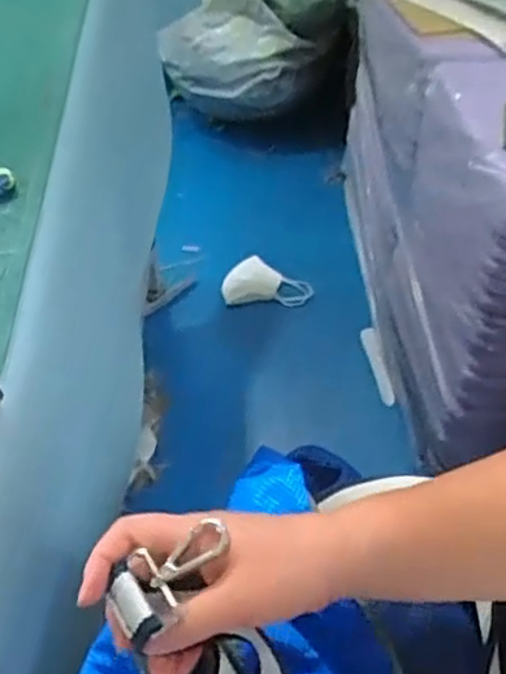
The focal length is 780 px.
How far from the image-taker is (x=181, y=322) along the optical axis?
1.329 meters

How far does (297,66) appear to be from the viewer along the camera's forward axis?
1.569m

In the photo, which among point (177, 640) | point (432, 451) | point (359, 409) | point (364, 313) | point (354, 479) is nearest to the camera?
point (177, 640)

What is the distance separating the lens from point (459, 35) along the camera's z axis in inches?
44.60

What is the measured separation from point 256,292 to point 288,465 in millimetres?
958

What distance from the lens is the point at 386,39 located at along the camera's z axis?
3.874 feet

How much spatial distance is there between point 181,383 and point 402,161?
0.477 metres

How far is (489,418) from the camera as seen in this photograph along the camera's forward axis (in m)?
1.049

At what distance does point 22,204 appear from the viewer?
0.542 meters

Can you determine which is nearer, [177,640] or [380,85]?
[177,640]

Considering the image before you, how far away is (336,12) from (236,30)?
0.642 feet

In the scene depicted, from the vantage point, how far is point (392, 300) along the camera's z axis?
1238mm

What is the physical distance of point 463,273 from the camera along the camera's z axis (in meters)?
0.962

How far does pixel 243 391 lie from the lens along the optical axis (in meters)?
1.276

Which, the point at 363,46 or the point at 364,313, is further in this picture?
the point at 364,313

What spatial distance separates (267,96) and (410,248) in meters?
0.659

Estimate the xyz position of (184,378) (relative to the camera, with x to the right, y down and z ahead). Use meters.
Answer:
(-0.111, 0.068, 1.246)

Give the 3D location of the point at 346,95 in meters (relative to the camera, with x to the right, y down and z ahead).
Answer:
(0.191, -0.494, 1.612)

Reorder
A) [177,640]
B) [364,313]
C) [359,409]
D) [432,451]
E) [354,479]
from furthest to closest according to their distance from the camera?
1. [364,313]
2. [359,409]
3. [432,451]
4. [354,479]
5. [177,640]

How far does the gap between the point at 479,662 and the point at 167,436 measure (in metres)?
0.804

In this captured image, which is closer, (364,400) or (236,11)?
(364,400)

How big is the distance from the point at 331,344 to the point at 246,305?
0.170 m

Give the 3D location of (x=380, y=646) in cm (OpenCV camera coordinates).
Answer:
(7.5, 18.4, 45.5)
